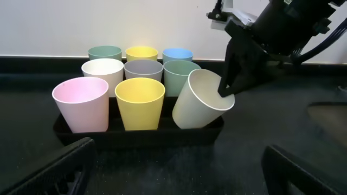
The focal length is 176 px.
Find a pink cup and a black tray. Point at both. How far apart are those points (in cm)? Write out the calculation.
Pink cup: at (81, 103), depth ≈ 23.4 cm
Black tray: at (138, 135), depth ≈ 26.4 cm
Offset in the image plane ≈ 8.6 cm
Depth offset = 26.4 − 23.4 = 3.0 cm
Straight-line distance = √(offset in the image plane² + depth offset²) = √(8.6² + 3.0²) = 9.1 cm
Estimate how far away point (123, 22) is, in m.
0.43
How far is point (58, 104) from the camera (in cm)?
23.8
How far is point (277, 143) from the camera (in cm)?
31.5
